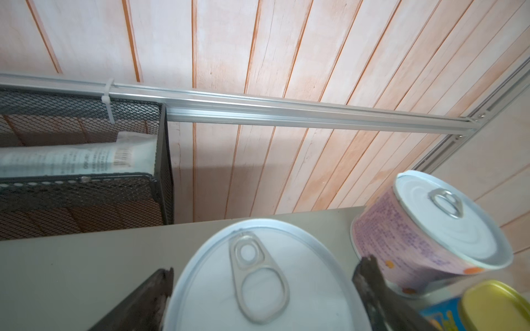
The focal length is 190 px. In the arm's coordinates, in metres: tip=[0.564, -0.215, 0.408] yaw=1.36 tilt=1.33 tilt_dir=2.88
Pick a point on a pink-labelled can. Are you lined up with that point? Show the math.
Pink-labelled can: at (433, 239)
Going straight down, the gripper lands at: (244, 305)
Gap right in the picture: about 0.105 m
Gap up in the picture: about 0.021 m
Picture right, in the arm's axes = (cos(yaw), sin(yaw)) = (cos(1.36), sin(1.36)) = (0.209, 0.978)
Picture up, in the arm's axes = (-sin(yaw), cos(yaw)) = (-0.978, 0.209)
Move = gap right * picture right + gap up * picture up = 0.105 * (0.209, 0.978) + 0.021 * (-0.978, 0.209) = (0.001, 0.107) m
Goal = tip + move = (0.564, -0.215) + (0.001, 0.107) = (0.565, -0.108) m
Length of the move = sqrt(0.001^2 + 0.107^2) = 0.107 m
Lined up (within 0.02 m)? 0.107 >= 0.02, so no
